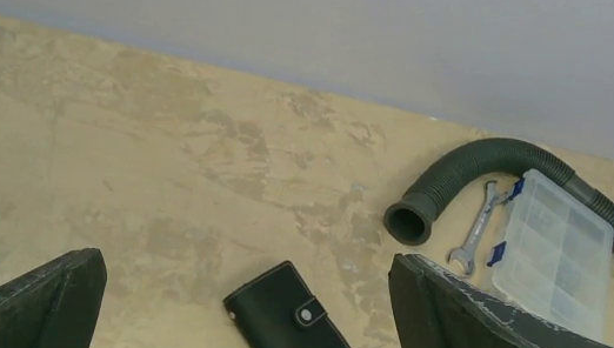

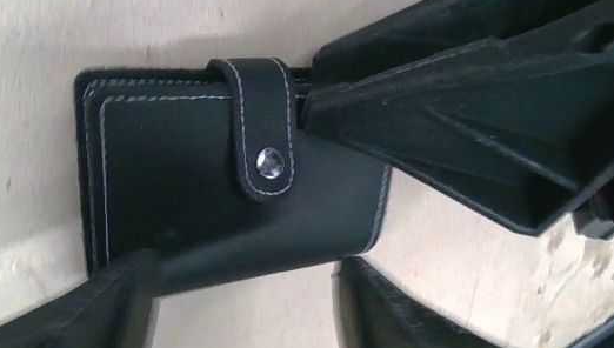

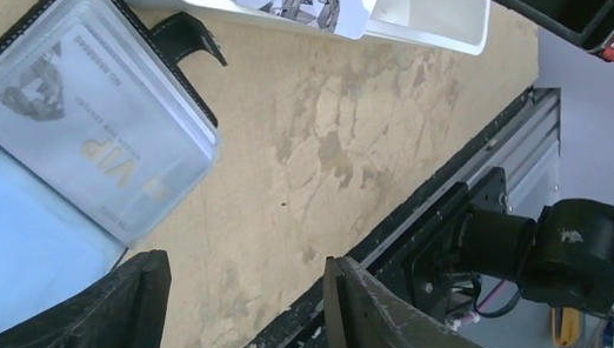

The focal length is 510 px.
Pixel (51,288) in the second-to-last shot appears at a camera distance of 6.5 inches.
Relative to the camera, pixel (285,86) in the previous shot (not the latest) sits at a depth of 6.2 inches.
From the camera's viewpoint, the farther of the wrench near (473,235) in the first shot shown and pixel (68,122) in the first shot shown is the wrench near (473,235) in the first shot shown.
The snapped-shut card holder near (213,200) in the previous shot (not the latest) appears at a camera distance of 6.3 inches.
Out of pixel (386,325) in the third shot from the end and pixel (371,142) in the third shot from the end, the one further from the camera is pixel (371,142) in the third shot from the end.
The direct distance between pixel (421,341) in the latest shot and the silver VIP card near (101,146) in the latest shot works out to 6.5 inches.
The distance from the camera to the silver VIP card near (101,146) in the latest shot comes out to 8.1 inches.
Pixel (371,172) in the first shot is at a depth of 24.3 inches.
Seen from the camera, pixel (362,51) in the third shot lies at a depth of 14.6 inches.
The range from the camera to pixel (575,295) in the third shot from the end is 23.2 inches.
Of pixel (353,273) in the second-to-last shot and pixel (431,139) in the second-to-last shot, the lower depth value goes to pixel (353,273) in the second-to-last shot.
